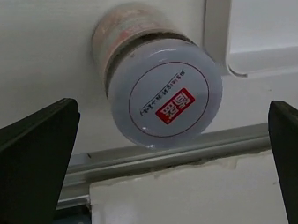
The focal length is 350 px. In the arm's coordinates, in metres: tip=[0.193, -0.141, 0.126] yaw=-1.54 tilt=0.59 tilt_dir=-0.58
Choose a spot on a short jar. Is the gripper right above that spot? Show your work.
Short jar: at (162, 89)
Spot straight below the gripper: (152, 80)
Offset right in the picture ~ 0.005 m
Offset up in the picture ~ -0.005 m
Picture right, in the arm's axes = (cos(yaw), sin(yaw)) = (cos(-1.54), sin(-1.54)) = (0.031, -1.000)
Picture up, in the arm's axes = (-sin(yaw), cos(yaw)) = (1.000, 0.031)
Move = offset right * picture right + offset up * picture up = 0.005 * (0.031, -1.000) + (-0.005) * (1.000, 0.031) = (-0.005, -0.005) m
New position = tip + move = (0.193, -0.141) + (-0.005, -0.005) = (0.188, -0.146) m
Length of the move = sqrt((-0.005)**2 + (-0.005)**2) = 0.007 m
Lined up (within 0.02 m)? 0.007 < 0.02, so yes
